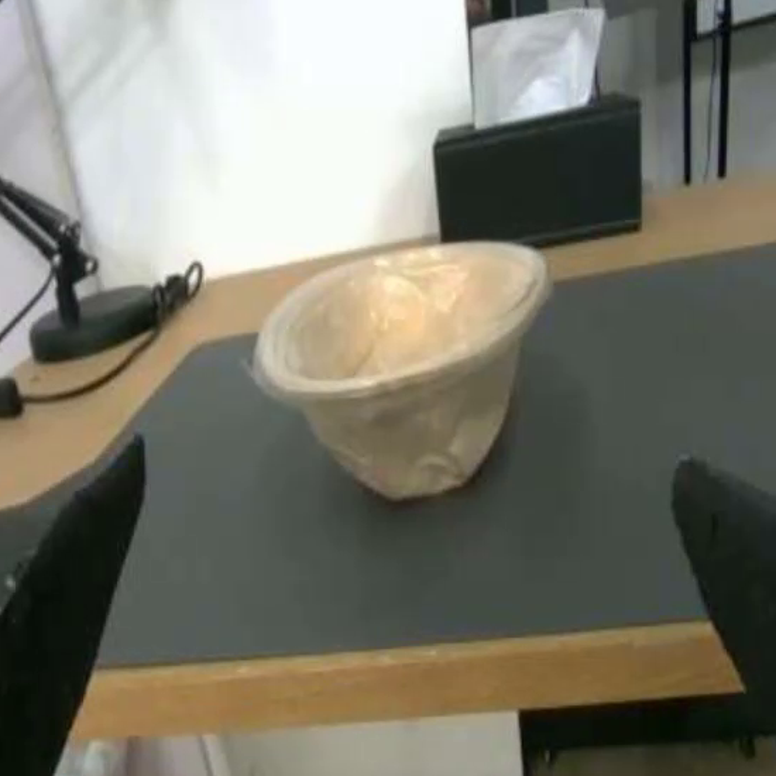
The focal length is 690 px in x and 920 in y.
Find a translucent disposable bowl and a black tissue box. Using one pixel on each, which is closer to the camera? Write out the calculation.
Translucent disposable bowl: pixel (422, 421), depth: about 30.6 cm
Black tissue box: pixel (539, 181), depth: about 67.3 cm
Depths: 30.6 < 67.3
Answer: translucent disposable bowl
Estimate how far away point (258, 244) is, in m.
0.889
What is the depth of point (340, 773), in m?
1.246
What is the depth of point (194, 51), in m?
0.829
